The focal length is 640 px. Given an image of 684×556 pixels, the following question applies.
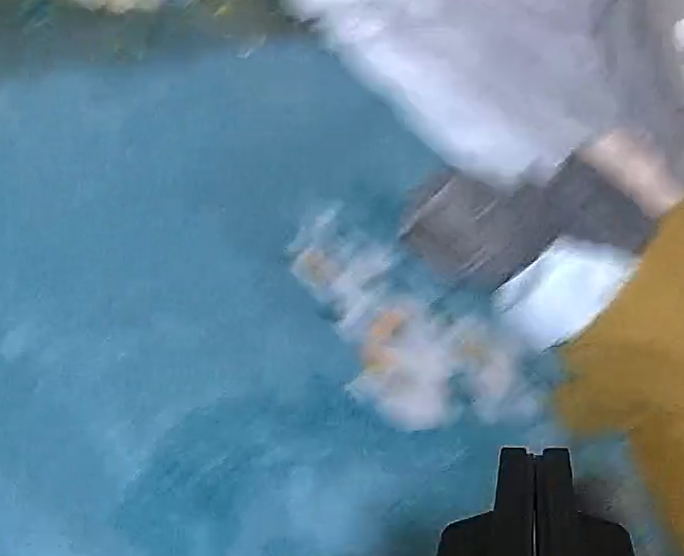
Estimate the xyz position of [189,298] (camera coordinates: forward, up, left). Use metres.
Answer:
(0.356, -0.011, 0.088)

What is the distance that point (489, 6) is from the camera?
0.778 m

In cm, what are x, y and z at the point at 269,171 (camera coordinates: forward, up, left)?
(47.2, 7.9, 5.6)

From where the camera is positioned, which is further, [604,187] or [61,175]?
[604,187]

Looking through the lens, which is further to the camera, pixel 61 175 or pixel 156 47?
pixel 156 47

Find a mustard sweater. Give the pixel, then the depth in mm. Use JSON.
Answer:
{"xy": [678, 354], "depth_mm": 459}

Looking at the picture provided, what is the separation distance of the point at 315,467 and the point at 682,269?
368 millimetres

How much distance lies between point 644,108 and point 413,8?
1.713 feet

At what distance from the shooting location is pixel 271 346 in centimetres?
36.7

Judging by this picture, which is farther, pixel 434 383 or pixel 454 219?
pixel 454 219

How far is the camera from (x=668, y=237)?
509mm

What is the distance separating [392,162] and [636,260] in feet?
0.776

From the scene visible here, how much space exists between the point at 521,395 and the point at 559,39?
0.597 metres

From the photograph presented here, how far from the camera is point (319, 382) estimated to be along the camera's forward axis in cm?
36.7

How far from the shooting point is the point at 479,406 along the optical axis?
0.419 meters

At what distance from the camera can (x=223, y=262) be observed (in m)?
0.389

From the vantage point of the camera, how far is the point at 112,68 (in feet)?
1.458

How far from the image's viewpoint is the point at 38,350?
283 millimetres
